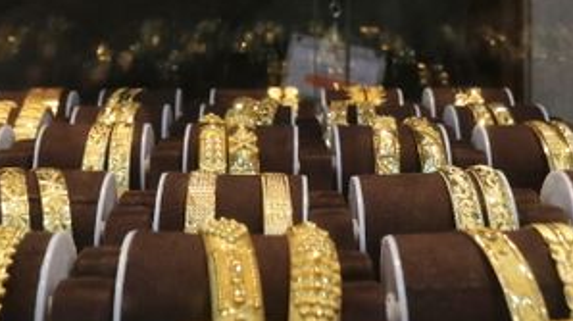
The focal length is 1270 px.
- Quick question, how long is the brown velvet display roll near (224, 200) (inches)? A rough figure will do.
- I make the brown velvet display roll near (224, 200) about 3 inches.
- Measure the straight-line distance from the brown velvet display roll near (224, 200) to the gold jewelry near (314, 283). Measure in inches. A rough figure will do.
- Close to 6 inches.
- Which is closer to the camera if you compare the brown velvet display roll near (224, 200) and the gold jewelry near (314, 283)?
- The nearer one is the gold jewelry.
